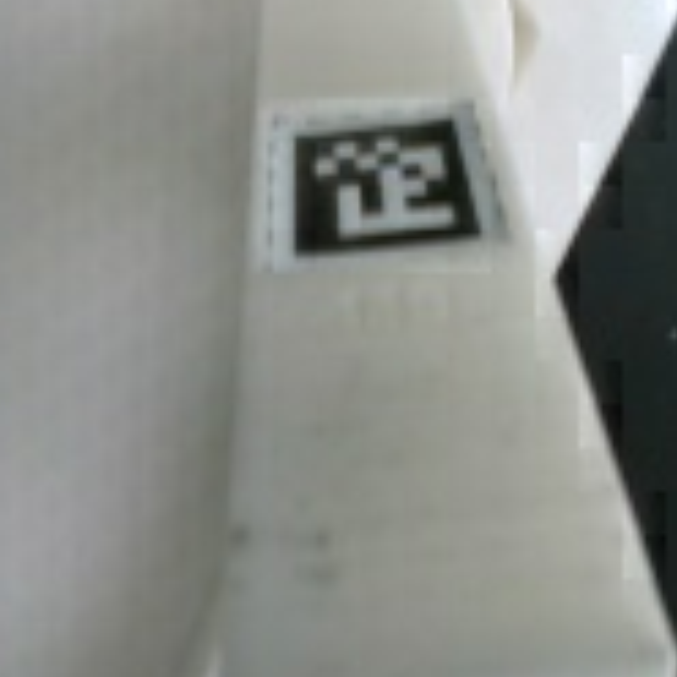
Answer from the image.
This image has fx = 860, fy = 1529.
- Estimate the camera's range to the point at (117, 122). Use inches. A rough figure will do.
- 8 in
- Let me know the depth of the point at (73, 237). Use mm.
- 193 mm
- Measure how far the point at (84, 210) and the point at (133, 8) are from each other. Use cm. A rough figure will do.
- 3 cm
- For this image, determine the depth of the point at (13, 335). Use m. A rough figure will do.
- 0.20 m
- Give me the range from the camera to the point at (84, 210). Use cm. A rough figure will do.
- 19 cm
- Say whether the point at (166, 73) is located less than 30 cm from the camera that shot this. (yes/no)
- yes
